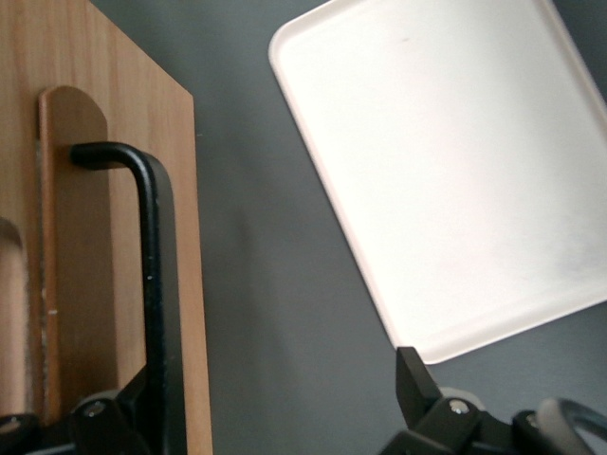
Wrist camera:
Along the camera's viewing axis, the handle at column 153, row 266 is 4.7 in out.
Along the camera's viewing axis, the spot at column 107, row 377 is 5.5 in out.
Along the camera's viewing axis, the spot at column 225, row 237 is 15.9 in out.
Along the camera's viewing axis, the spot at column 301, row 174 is 15.5 in out.
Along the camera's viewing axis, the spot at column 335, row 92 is 15.3 in out.
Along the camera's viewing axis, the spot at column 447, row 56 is 14.7 in out.
